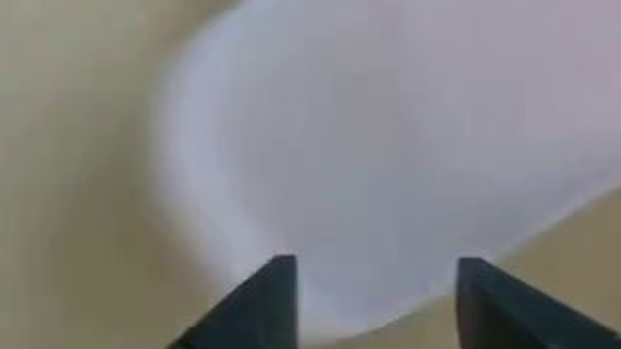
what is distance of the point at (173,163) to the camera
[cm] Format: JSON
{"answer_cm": 16.1}
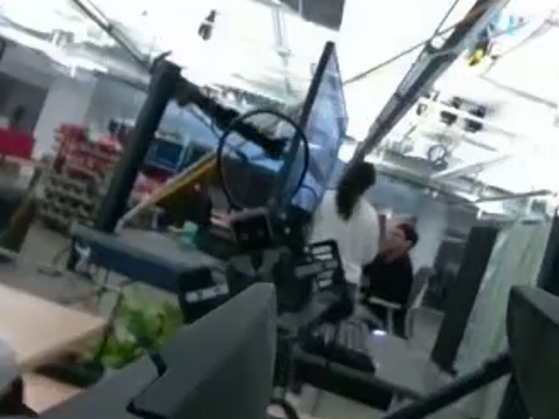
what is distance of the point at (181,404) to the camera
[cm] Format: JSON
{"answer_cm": 6.3}
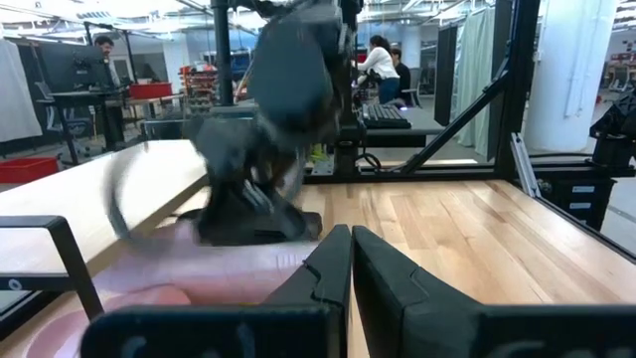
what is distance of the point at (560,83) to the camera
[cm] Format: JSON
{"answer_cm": 342.1}
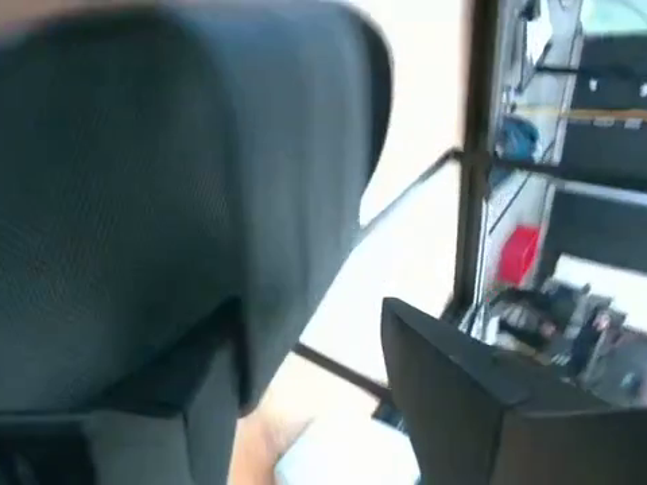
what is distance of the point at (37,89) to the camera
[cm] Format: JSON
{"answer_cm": 7.0}
